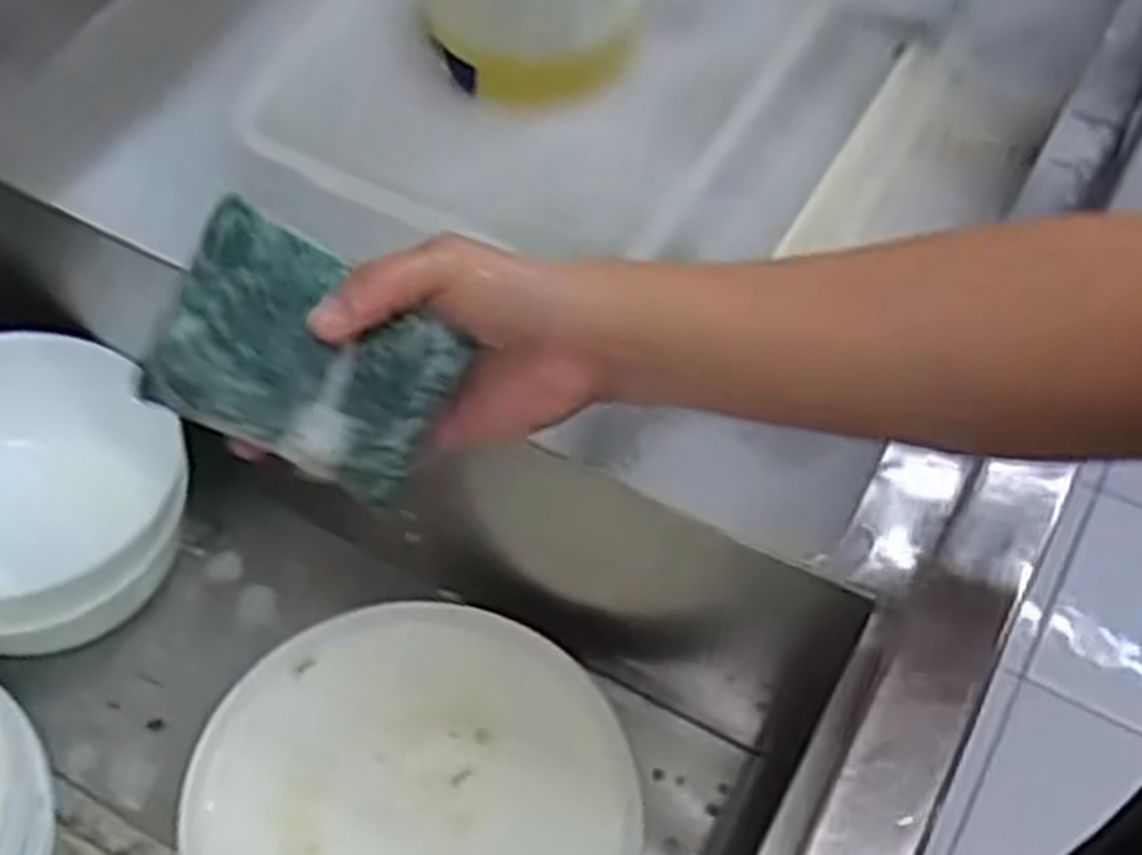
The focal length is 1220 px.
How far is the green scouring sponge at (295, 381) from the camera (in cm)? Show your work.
Opposite edges: (179, 286), (431, 435)
Real span ≈ 10.6 cm
Span in pixels = √((431 − 179)² + (435 − 286)²) = 293 px
Distance from the camera = focal length × real span ÷ span in pixels = 1220 × 10.6 ÷ 293 = 44.1 cm
